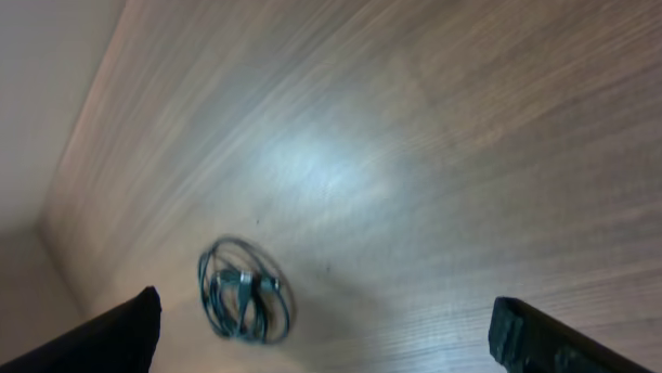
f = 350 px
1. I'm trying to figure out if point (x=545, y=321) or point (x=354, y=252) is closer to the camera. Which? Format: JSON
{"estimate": "point (x=545, y=321)"}
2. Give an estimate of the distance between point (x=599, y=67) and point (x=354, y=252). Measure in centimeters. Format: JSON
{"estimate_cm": 25.1}
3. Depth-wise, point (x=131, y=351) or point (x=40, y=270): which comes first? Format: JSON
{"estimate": "point (x=131, y=351)"}
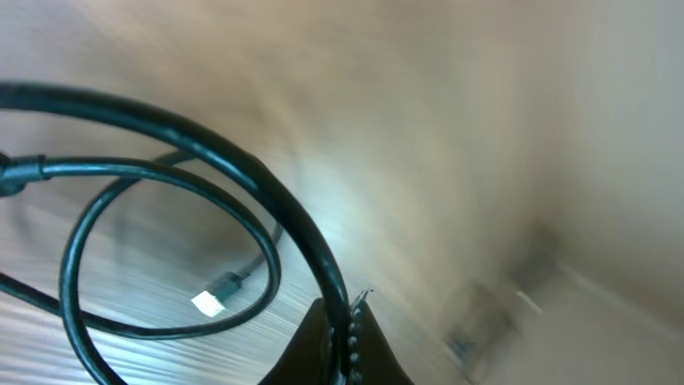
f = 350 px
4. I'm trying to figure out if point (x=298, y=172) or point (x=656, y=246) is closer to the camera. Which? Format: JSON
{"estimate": "point (x=298, y=172)"}
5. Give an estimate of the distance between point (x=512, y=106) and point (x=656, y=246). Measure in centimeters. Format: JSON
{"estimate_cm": 50.3}
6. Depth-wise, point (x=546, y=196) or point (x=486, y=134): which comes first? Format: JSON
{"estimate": "point (x=486, y=134)"}
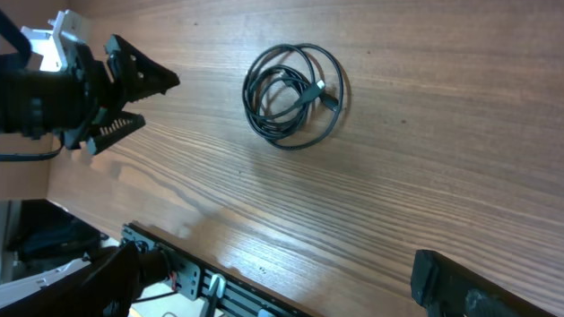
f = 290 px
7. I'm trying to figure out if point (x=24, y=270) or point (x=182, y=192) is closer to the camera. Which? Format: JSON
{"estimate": "point (x=182, y=192)"}
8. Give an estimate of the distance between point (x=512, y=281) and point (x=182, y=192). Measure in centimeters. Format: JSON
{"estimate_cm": 52.3}
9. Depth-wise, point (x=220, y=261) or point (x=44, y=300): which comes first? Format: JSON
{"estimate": "point (x=44, y=300)"}
